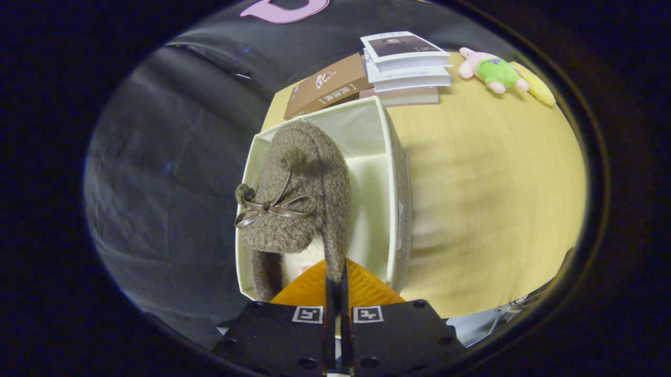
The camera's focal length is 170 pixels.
Question: Is the point at (436, 174) nearer to the camera than the point at (228, 181), or the other way round?
Answer: That's the point at (436, 174).

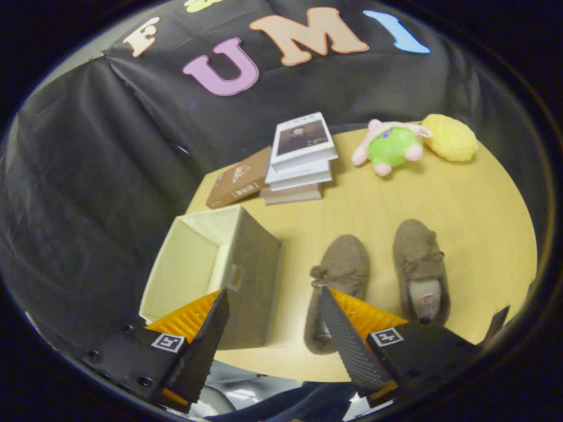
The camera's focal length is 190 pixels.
Question: Is the point at (329, 236) nearer to the camera than the point at (230, 332), or the other way round?
Answer: That's the point at (230, 332).

